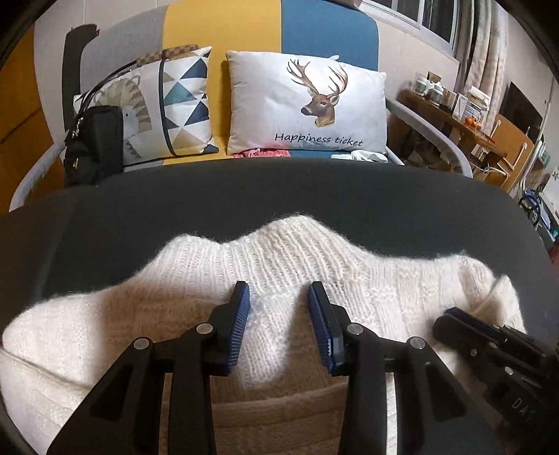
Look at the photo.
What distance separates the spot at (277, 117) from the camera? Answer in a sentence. The spot at (277, 117) is at a depth of 50.8 cm.
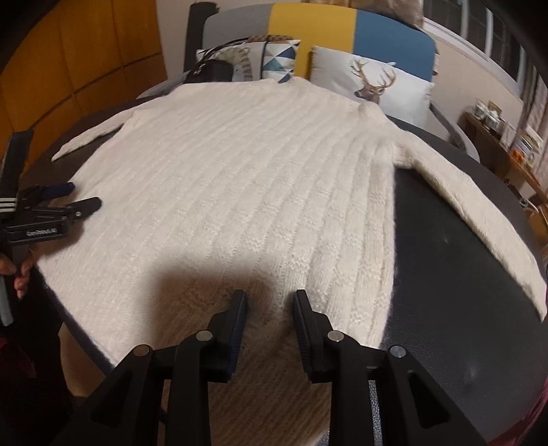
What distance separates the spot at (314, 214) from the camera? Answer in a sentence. The spot at (314, 214) is at a depth of 14.6 cm.
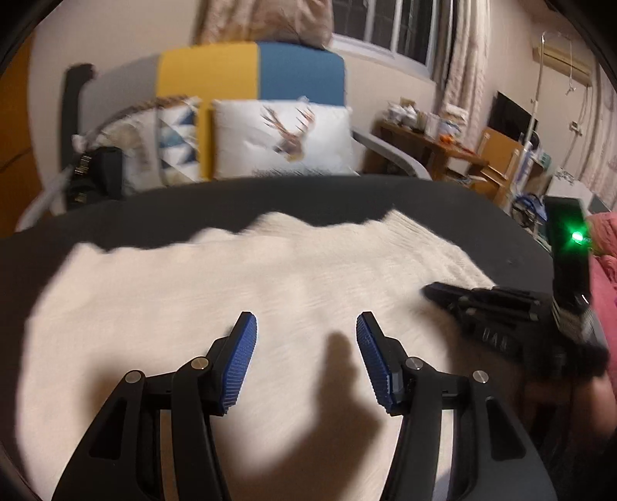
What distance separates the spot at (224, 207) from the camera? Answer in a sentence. The spot at (224, 207) is at a depth of 30.7 cm.
